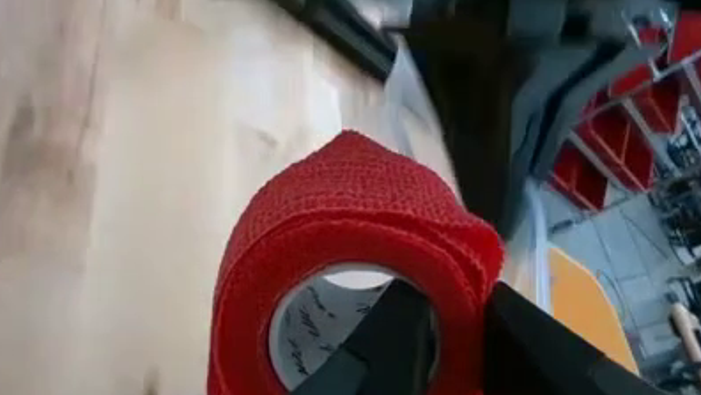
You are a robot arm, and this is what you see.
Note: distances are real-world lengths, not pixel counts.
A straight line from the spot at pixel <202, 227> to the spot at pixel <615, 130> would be 3211 millimeters long.
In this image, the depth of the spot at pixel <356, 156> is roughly 111 millimeters.
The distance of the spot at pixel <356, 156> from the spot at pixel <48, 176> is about 245 millimeters.
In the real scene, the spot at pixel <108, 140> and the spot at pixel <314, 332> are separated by 278 millimeters, point to point.
